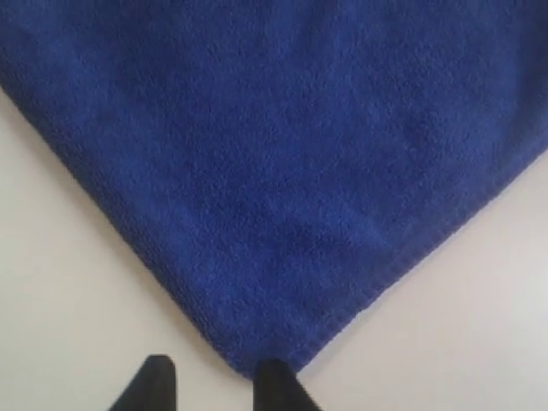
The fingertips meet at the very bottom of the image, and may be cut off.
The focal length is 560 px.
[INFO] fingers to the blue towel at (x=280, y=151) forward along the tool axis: 107 mm
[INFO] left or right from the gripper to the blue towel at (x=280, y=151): right
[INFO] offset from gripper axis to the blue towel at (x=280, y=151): 26 mm to the right; 34 mm up
